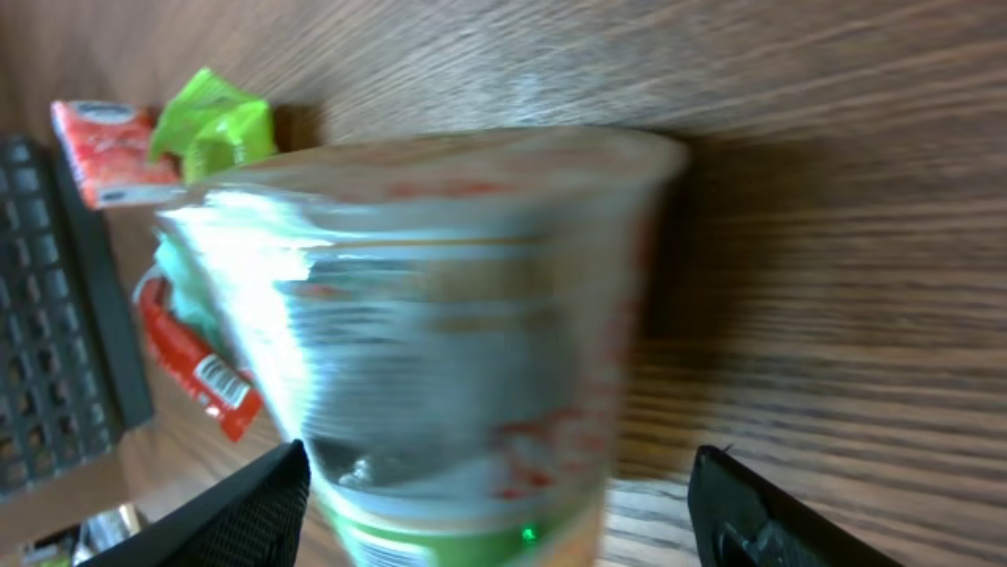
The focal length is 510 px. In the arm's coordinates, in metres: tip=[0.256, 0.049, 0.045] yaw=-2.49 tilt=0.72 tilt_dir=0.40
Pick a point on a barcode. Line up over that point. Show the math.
Barcode: pixel (214, 372)
Where the gripper would land: (641, 367)
Offset right in the image ~ -0.229 m
Offset up in the image ~ -0.062 m
Image right, in the arm's axes = (cos(yaw), sin(yaw)) = (cos(-2.49), sin(-2.49)) = (-0.795, -0.606)
Image up, in the arm's axes = (-sin(yaw), cos(yaw)) = (0.606, -0.795)
Move = offset right * image right + offset up * image up = -0.229 * (-0.795, -0.606) + (-0.062) * (0.606, -0.795) = (0.144, 0.188) m
Target = tip + move = (0.256, 0.049) + (0.144, 0.188) = (0.400, 0.237) m
Length of the move = sqrt(0.144**2 + 0.188**2) = 0.237 m
Lined up before moving (within 0.02 m)? 0.237 >= 0.02, so no
